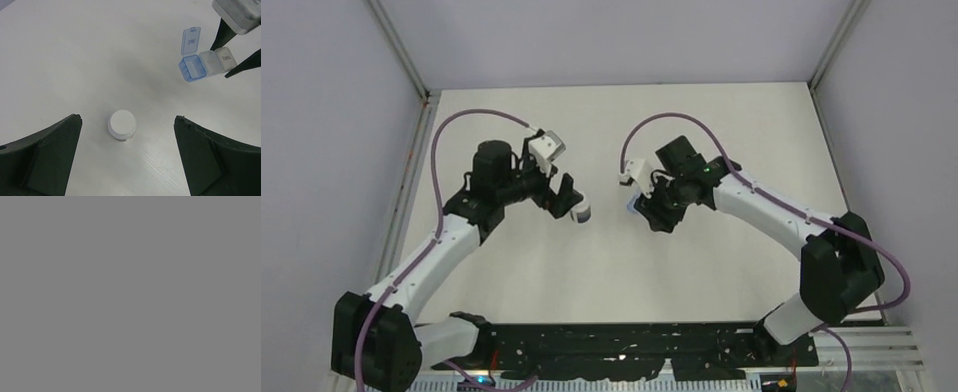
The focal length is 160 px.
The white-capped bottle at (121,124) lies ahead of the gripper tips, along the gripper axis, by 5 cm.
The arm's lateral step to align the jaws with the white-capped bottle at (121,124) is 1 cm to the left.
